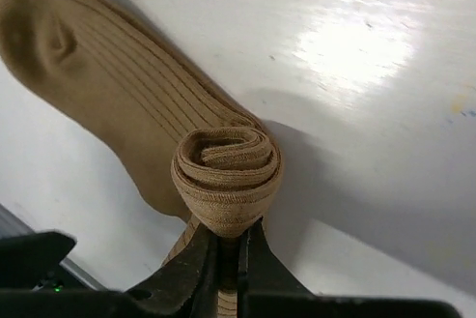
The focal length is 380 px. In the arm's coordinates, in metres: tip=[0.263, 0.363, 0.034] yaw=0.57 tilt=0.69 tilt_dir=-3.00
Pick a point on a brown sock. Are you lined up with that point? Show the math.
Brown sock: pixel (75, 48)
Spot straight below the gripper: (267, 194)
Gap right in the image: about -0.102 m
Gap up in the image: about 0.049 m
Image right, in the arm's axes = (cos(yaw), sin(yaw)) = (cos(0.57), sin(0.57)) = (0.842, 0.540)
Image up, in the arm's axes = (-sin(yaw), cos(yaw)) = (-0.540, 0.842)
Move = gap right * image right + gap up * image up = -0.102 * (0.842, 0.540) + 0.049 * (-0.540, 0.842) = (-0.112, -0.014) m
Target = tip + move = (0.263, 0.363) + (-0.112, -0.014) = (0.151, 0.349) m
Distance to move = sqrt((-0.112)^2 + (-0.014)^2) = 0.113 m
Lined up (within 0.02 m)? 0.113 >= 0.02, so no
